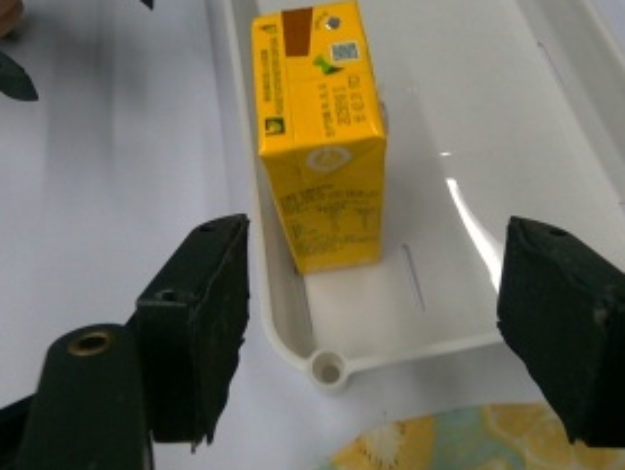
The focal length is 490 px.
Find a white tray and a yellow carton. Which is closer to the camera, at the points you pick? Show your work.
White tray: at (531, 138), depth ≈ 28.0 cm
Yellow carton: at (322, 140), depth ≈ 15.3 cm
Compare the depths: 15.3 < 28.0
Closer to the camera: yellow carton
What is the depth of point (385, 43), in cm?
32.0
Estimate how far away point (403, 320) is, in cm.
23.3
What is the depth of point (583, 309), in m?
0.07
